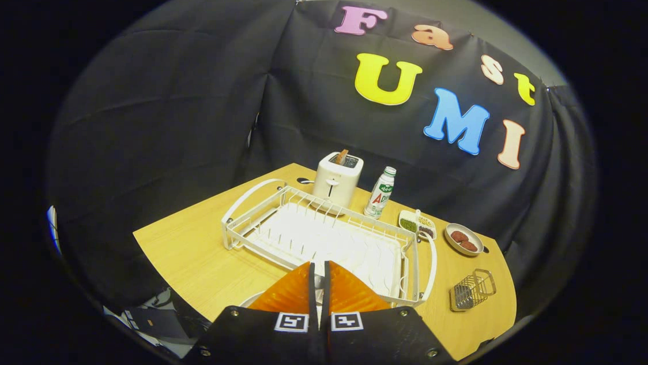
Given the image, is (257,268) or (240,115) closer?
(257,268)

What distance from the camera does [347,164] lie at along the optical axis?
59.1cm

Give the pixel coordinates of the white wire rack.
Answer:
(323,234)

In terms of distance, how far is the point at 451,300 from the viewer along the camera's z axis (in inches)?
11.18

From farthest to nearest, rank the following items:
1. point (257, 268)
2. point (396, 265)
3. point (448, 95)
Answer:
point (448, 95) > point (396, 265) > point (257, 268)

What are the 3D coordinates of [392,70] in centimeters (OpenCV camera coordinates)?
(33.5, -62.6, 72.1)

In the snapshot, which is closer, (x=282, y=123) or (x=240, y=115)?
(x=240, y=115)

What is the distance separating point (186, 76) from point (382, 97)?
863 mm

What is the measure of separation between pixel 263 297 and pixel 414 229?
60.9 centimetres

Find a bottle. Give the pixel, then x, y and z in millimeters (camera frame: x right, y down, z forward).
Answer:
[380, 192], at (171, 34, 551)

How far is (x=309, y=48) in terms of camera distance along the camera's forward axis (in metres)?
0.753

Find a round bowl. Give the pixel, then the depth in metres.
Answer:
[463,239], 0.556 metres

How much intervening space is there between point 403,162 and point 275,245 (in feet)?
2.400

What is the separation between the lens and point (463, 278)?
37.1 cm

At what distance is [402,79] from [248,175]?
3.336 ft

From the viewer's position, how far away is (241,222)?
342mm

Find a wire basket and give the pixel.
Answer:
[472,290]

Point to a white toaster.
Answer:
(338,179)

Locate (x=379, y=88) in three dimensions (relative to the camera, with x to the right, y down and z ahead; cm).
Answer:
(26.5, -51.8, 77.1)

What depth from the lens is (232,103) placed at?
2.398 feet

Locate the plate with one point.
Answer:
(249, 301)

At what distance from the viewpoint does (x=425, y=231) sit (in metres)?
0.578

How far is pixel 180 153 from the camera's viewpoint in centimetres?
60.3
